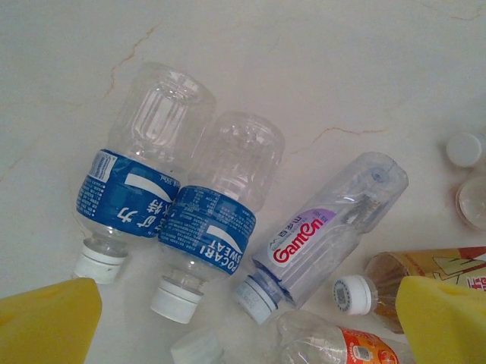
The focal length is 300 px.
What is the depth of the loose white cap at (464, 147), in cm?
33.5
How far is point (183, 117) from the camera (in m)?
0.213
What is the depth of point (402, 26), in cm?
39.3
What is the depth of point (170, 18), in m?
0.313
